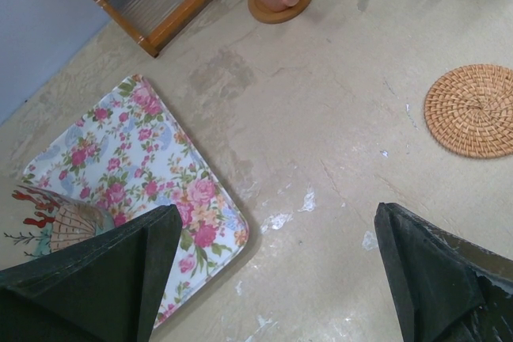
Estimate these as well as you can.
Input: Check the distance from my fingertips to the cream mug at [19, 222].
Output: 26.3 centimetres
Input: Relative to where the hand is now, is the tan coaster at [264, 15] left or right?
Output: left
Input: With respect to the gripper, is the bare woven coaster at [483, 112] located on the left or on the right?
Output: right
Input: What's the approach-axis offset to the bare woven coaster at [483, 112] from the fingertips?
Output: 15.9 centimetres
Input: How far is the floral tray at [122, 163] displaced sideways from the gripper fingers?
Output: 20.8 centimetres to the left
